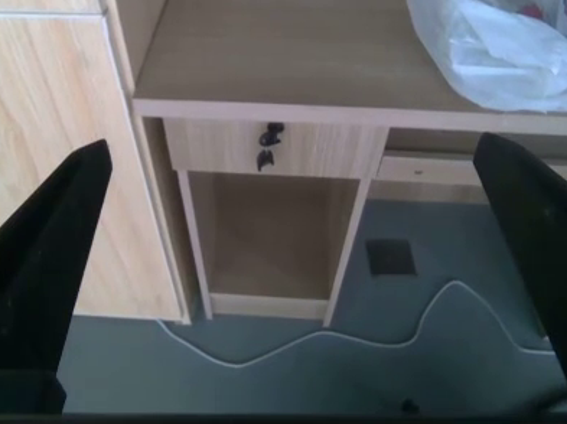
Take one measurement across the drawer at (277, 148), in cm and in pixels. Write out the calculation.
Real size ≈ 28.6 cm
Opposite edges: (170, 144), (381, 153)
Size in pixels = √((381 − 170)² + (153 − 144)²) = 211 px
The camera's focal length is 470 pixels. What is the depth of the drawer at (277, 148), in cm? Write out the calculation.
Distance from the camera = focal length × real size / size in pixels = 470 × 28.6 / 211 = 63.7 cm
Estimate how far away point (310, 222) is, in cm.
111.8
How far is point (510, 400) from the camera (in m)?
0.994
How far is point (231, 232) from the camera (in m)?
1.105
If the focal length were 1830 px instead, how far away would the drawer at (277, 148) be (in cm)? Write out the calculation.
Distance from the camera = focal length × real size / size in pixels = 1830 × 28.6 / 211 = 248.0 cm
